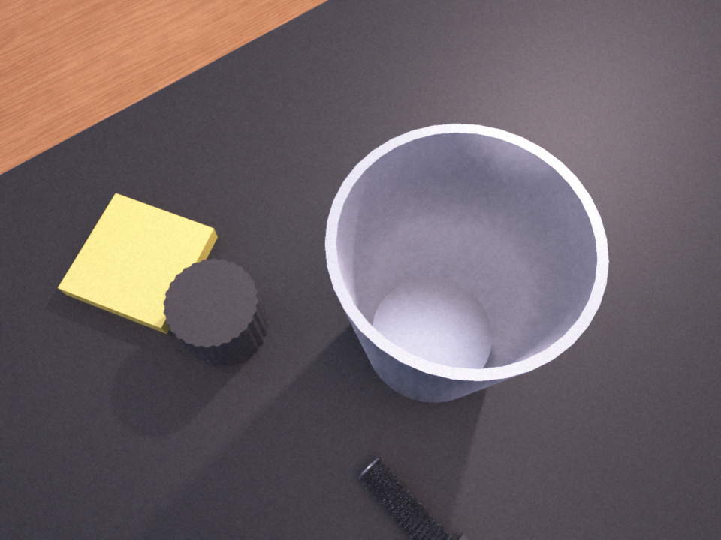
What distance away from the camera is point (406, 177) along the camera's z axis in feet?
0.656

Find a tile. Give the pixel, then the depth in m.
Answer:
[136, 260], 0.260 m

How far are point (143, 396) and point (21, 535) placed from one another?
6.3cm

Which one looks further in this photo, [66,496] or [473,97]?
[473,97]

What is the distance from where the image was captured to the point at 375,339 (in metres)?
0.162

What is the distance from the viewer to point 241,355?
245mm

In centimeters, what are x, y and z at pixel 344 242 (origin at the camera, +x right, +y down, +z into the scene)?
(-0.5, -0.8, 18.6)

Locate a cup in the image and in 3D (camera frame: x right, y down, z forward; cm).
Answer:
(464,259), at (4.0, -0.4, 24.4)

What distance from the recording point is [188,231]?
26.5cm

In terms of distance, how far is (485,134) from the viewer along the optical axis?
0.612ft

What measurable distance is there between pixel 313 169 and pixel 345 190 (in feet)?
0.366

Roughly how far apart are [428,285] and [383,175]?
81 millimetres

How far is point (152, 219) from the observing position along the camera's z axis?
0.267m

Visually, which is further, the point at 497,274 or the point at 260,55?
the point at 260,55

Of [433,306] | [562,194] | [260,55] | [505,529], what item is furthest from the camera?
[260,55]

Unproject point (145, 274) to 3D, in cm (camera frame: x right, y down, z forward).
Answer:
(-8.8, 0.2, 25.7)

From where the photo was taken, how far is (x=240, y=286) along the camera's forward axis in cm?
23.3

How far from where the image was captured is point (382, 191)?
198mm

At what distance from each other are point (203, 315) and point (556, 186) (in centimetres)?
13.0
